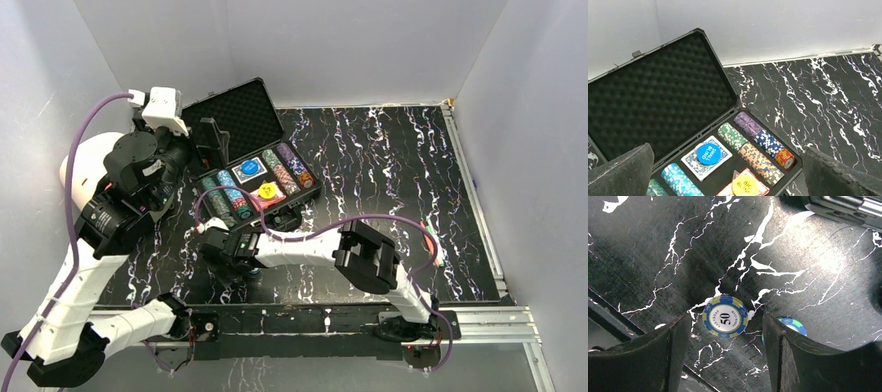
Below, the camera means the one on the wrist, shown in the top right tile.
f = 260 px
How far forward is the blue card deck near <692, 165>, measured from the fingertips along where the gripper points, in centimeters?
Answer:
18.3 centimeters
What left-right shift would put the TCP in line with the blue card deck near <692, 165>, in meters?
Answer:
left: 0.076 meters
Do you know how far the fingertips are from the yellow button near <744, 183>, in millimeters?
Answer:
368 millimeters
